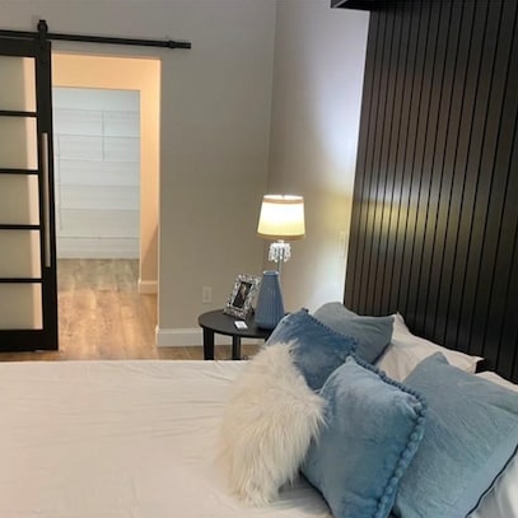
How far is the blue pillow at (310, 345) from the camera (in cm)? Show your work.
Opposite edges: (281, 318), (336, 368)
True span: about 23.4 cm
Apparent span = sqrt((336 - 281)^2 + (368 - 318)^2) = 74 px
Focal length: about 590 px
Depth = focal length * true span / apparent span = 590 * 23.4 / 74 = 186.6 cm
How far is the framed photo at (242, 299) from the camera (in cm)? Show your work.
Opposite edges: (253, 275), (236, 318)
True span: about 25.5 cm
Apparent span = sqrt((253 - 236)^2 + (318 - 275)^2) = 46 px
Depth = focal length * true span / apparent span = 590 * 25.5 / 46 = 327.1 cm
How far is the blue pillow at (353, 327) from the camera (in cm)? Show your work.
Opposite edges: (312, 314), (392, 335)
True span: about 28.9 cm
Apparent span = sqrt((392 - 312)^2 + (335 - 314)^2) = 83 px
Depth = focal length * true span / apparent span = 590 * 28.9 / 83 = 205.4 cm
